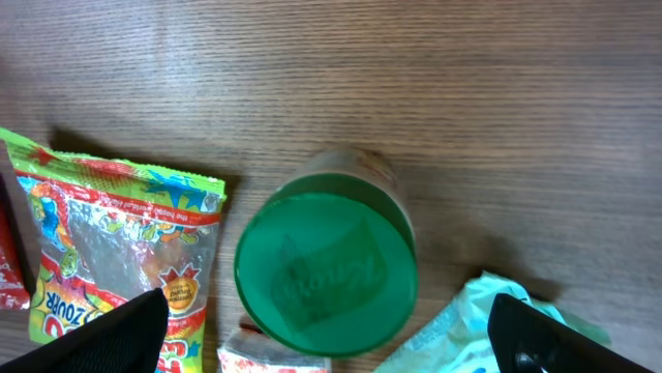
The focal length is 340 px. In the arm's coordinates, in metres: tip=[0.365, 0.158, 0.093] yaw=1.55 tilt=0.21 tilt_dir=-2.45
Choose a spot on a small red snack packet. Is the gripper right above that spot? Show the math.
Small red snack packet: at (19, 294)
Spot straight below the gripper: (336, 269)
Error right in the image ≈ -0.250 m
Error up in the image ≈ -0.090 m
Image right, in the arm's axes = (cos(yaw), sin(yaw)) = (cos(1.55), sin(1.55)) = (0.021, 1.000)
Image up, in the arm's axes = (-sin(yaw), cos(yaw)) = (-1.000, 0.021)
Move = error right × image right + error up × image up = -0.250 × (0.021, 1.000) + (-0.090) × (-1.000, 0.021) = (0.085, -0.252) m
New position = tip + move = (0.365, 0.158) + (0.085, -0.252) = (0.450, -0.094) m
Length of the move = √(0.085² + (-0.252)²) = 0.266 m
Lined up (within 0.02 m)? 0.266 ≥ 0.02, so no
